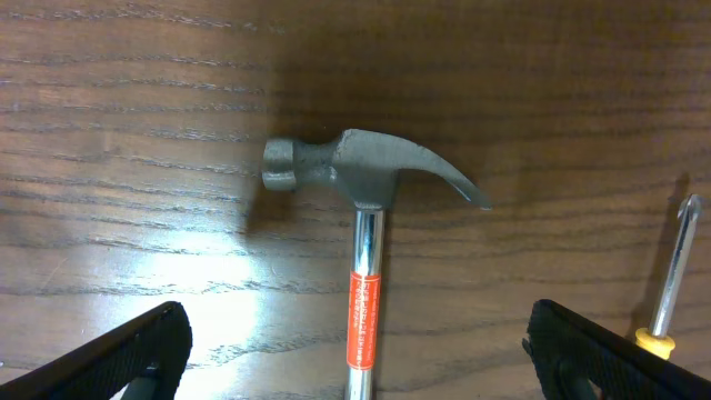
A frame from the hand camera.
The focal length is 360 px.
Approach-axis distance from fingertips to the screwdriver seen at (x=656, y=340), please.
around 21 mm
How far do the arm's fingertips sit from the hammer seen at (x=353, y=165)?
around 45 mm
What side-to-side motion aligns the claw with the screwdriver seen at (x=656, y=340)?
right by 105 mm
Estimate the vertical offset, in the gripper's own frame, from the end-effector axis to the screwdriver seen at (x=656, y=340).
down by 25 mm
